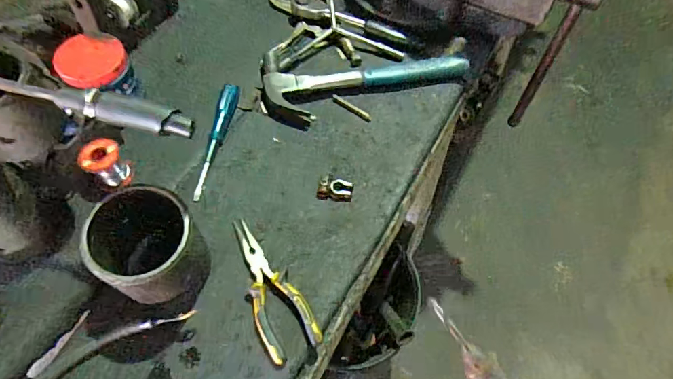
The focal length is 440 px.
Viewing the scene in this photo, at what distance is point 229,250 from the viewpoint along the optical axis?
58.2cm

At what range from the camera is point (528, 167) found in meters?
1.388

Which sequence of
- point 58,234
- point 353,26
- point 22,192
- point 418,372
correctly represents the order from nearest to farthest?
point 22,192, point 58,234, point 353,26, point 418,372

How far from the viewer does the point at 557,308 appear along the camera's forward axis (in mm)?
1277

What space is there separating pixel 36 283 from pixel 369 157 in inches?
18.64

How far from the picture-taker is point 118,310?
54.1cm

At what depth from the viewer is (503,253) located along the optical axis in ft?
4.421

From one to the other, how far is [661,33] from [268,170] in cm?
170.5

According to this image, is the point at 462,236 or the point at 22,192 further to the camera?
the point at 462,236

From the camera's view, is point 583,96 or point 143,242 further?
point 583,96

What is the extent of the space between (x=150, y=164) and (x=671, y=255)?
1.424 m

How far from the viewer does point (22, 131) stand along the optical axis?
45.0cm

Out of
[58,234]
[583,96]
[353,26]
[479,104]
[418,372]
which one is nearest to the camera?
[58,234]

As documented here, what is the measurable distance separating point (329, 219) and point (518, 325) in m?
0.925

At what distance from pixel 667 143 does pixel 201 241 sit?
1.581 m

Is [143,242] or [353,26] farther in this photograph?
[353,26]

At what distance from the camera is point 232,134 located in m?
0.659

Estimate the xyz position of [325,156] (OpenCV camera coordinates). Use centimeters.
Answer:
(-1.7, -5.0, 66.2)

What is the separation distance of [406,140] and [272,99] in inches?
8.36

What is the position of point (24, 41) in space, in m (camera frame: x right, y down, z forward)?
(-0.627, -0.298, 0.882)

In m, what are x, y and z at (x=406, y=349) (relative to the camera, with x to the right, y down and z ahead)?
(0.188, 0.433, 1.191)

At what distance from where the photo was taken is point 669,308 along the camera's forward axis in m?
1.242

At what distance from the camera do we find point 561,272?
130.6cm
